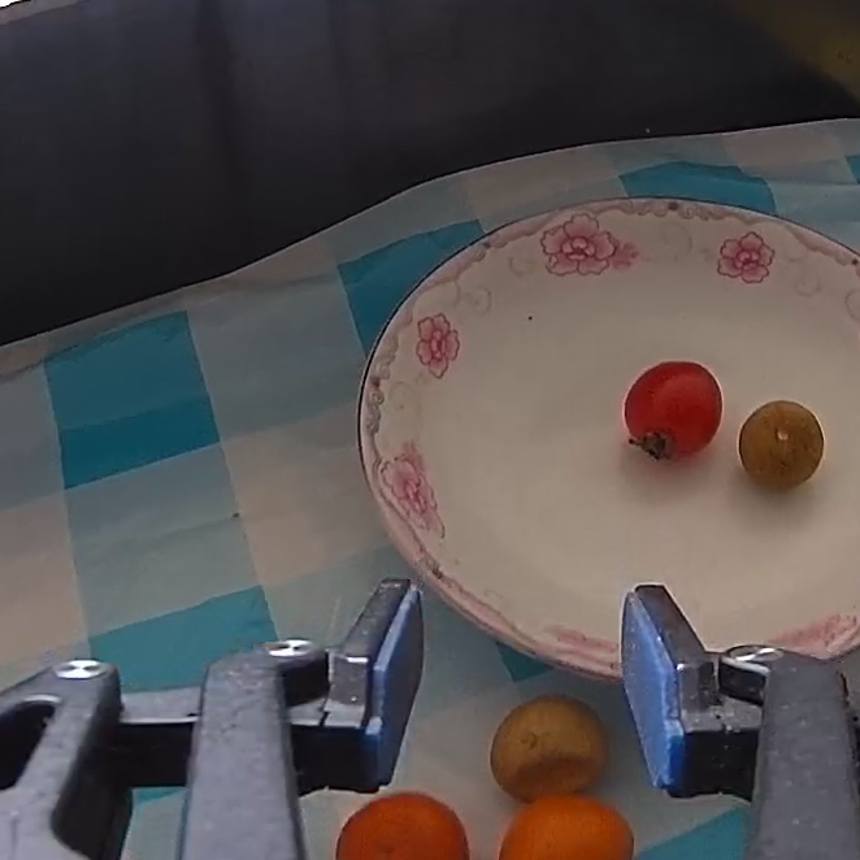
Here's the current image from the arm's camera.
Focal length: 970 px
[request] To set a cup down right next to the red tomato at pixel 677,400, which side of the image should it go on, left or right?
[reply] right
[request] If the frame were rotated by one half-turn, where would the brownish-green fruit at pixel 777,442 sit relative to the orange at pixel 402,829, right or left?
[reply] left
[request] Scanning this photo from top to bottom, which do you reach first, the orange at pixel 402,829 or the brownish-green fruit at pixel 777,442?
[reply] the brownish-green fruit
